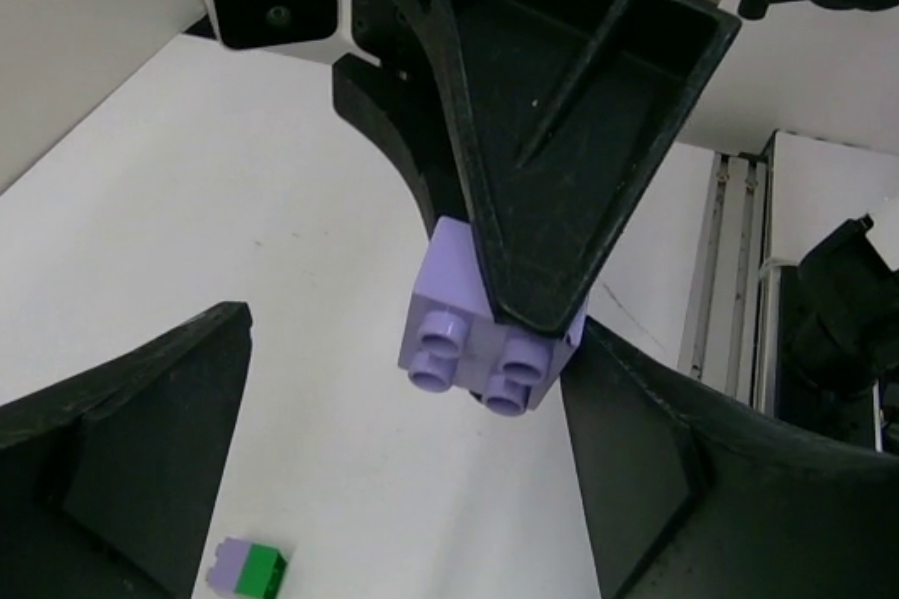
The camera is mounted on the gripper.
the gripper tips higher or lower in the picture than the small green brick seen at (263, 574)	higher
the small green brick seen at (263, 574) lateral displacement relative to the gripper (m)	left 0.100
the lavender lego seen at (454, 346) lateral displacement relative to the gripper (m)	right 0.011
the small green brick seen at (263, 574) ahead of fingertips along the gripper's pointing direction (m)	0.027
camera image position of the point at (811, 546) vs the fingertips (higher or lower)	lower
